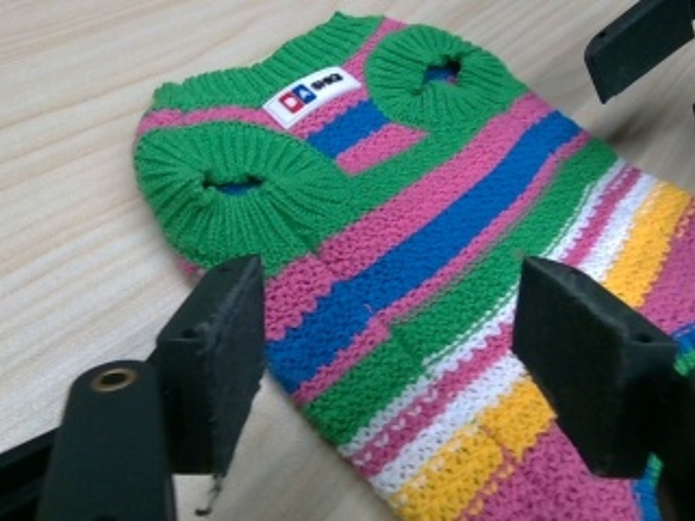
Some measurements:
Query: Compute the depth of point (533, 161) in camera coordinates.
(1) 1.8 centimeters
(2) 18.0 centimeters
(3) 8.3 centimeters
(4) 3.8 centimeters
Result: 2
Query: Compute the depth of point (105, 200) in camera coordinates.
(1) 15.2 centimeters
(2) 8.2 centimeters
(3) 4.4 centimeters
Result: 1
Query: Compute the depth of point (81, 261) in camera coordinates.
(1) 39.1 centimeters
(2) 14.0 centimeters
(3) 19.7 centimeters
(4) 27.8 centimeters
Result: 2
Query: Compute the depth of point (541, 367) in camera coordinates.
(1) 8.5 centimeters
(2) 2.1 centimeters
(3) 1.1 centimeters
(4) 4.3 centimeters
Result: 1
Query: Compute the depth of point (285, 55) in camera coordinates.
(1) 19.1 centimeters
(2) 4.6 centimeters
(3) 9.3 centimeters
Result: 1
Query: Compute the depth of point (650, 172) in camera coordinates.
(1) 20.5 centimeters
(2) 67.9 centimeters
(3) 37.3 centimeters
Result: 1
